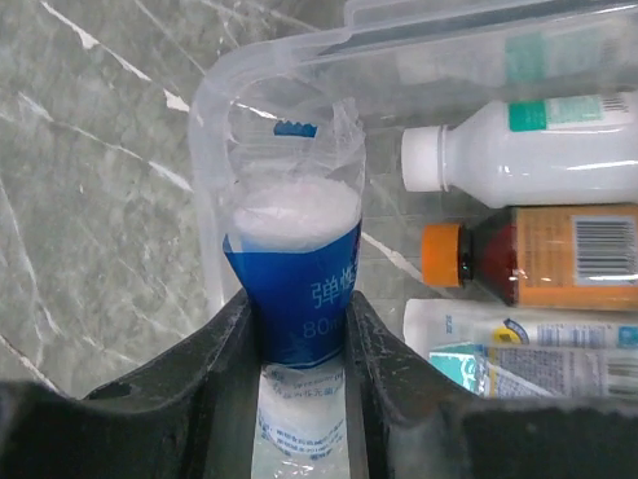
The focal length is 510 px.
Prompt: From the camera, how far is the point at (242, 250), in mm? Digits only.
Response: 123

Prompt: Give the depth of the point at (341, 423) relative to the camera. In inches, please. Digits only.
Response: 6.2

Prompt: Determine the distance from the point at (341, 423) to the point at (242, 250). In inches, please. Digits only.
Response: 2.7

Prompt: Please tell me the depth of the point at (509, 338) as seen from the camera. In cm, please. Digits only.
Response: 22.9

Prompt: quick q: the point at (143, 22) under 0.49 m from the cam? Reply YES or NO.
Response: YES.

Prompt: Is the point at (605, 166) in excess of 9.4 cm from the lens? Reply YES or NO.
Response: YES.

